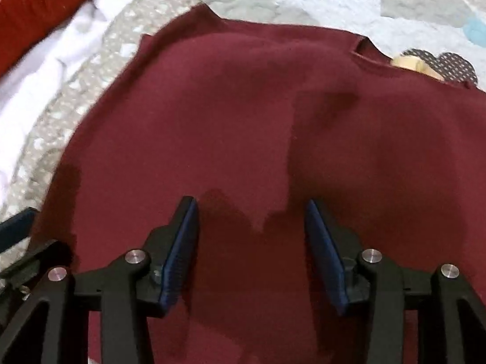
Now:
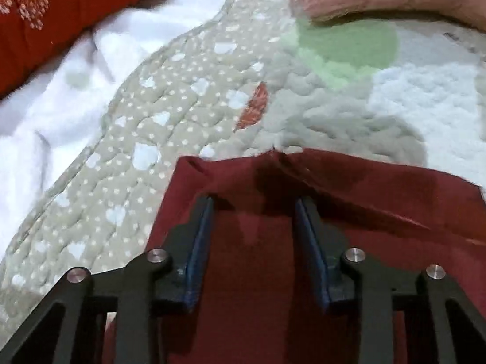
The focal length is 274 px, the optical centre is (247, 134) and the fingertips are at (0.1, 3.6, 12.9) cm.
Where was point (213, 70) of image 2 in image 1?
out of view
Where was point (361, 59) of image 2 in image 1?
out of view
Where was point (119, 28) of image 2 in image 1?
out of view
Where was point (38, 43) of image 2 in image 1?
[55, 8]
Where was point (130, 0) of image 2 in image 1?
out of view
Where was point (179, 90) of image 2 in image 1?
[149, 13]
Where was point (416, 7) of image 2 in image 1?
out of view
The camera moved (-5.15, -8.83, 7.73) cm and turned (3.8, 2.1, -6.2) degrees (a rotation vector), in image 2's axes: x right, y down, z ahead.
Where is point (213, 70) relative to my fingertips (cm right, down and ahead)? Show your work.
Same point in image 1: out of view, so can't triangulate
Depth ≈ 18.0 cm
Right of the camera = (x - centre x) * depth / focal length = (213 - 247) * 18.0 / 274 = -2.2 cm
Down from the camera = (y - centre y) * depth / focal length = (70 - 134) * 18.0 / 274 = -4.2 cm
From the fingertips = (right, down, depth) - fingertips = (-2.2, -4.2, 18.0) - (0.1, 3.6, 12.9) = (-2.3, -7.8, 5.1) cm
Would the fingertips close on that exact spot? no
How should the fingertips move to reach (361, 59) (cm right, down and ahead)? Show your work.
Same point in image 1: out of view, so can't triangulate
Depth ≈ 18.2 cm
Right of the camera ≈ 8.3 cm
Down from the camera ≈ -5.5 cm
From the fingertips = (right, down, depth) - fingertips = (8.3, -5.5, 18.2) - (0.1, 3.6, 12.9) = (8.2, -9.1, 5.3) cm
Would the fingertips close on that exact spot? no
